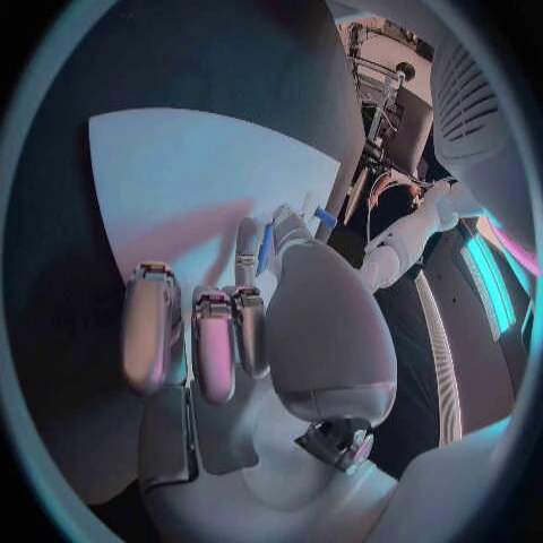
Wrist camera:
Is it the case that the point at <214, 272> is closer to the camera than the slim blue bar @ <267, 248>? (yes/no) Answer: yes
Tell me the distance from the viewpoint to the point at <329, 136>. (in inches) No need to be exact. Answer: 8 in
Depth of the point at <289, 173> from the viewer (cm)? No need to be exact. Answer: 15 cm
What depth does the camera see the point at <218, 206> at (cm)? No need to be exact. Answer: 10 cm
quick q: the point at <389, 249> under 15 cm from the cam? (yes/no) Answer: no
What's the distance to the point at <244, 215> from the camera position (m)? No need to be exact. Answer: 0.13 m
